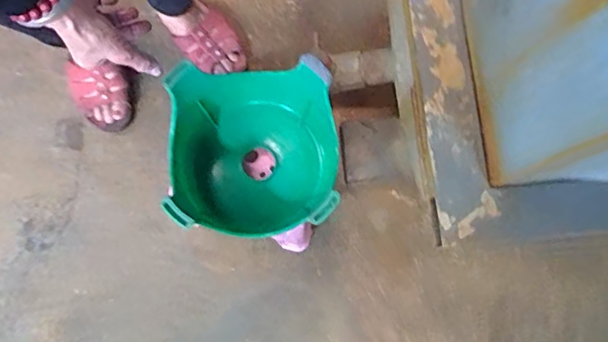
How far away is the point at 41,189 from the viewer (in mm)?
903

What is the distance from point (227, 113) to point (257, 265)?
28.1 cm

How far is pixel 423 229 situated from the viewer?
2.976 feet

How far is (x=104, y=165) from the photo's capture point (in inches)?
35.93

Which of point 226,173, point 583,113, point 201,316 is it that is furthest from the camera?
point 201,316

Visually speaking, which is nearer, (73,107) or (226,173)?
(226,173)

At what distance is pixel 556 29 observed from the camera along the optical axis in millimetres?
357

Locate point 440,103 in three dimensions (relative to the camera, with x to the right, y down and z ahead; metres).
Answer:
(0.152, -0.075, 0.555)

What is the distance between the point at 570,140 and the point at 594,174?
0.288ft

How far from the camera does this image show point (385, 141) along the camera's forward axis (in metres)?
0.875

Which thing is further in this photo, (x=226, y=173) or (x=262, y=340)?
(x=262, y=340)

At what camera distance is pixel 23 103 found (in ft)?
3.078

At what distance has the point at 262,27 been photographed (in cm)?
96.9

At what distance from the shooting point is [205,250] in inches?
35.05

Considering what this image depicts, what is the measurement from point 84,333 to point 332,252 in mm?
446

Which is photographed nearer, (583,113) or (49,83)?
(583,113)

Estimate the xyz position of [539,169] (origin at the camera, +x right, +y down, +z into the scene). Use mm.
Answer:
(212, -1, 450)

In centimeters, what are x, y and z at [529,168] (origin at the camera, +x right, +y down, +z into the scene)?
(21.1, -0.2, 46.7)

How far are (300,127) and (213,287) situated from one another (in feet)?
1.090

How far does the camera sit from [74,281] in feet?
2.856

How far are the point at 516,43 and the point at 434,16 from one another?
0.595 ft

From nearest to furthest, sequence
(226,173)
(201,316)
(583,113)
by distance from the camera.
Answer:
(583,113), (226,173), (201,316)

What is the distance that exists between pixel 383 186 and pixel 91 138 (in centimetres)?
53.7
